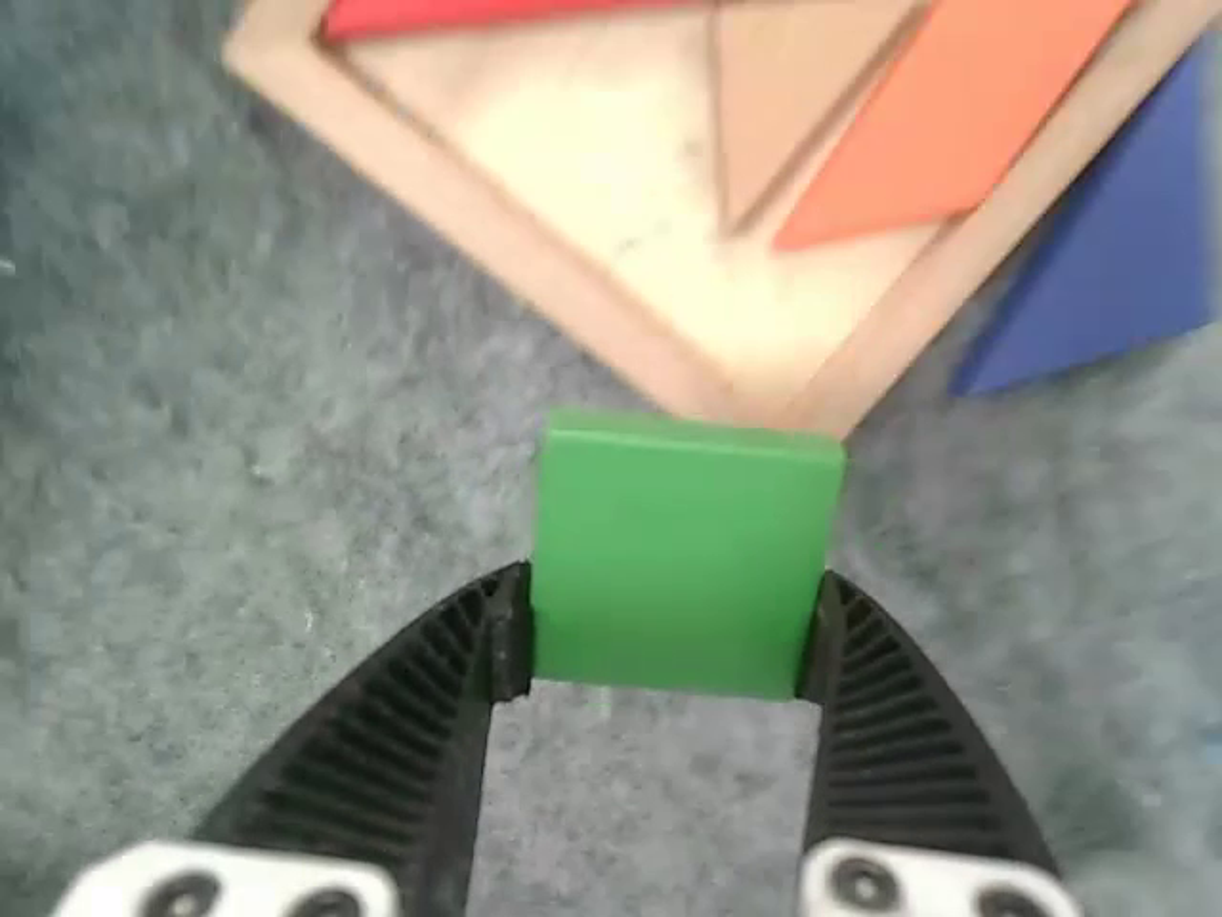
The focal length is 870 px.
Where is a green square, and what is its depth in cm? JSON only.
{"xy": [684, 554], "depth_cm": 11.9}
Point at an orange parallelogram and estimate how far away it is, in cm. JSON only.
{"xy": [955, 106], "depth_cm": 14.6}
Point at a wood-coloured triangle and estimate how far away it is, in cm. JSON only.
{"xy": [795, 98], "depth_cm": 14.6}
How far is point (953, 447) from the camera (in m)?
0.173
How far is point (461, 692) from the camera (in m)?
0.101
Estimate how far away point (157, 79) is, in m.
0.145
